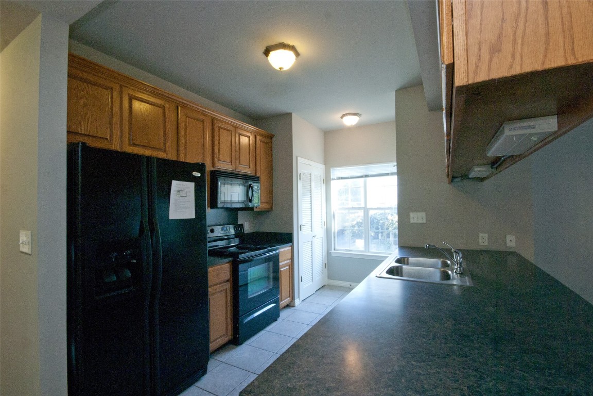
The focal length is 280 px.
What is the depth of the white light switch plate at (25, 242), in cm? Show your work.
Opposite edges: (25, 230), (25, 253)
Real size ≈ 12.3 cm
Size in the image = 253 − 230 = 23 px
Depth = focal length × real size / size in the image = 280 × 12.3 / 23 = 149.7 cm
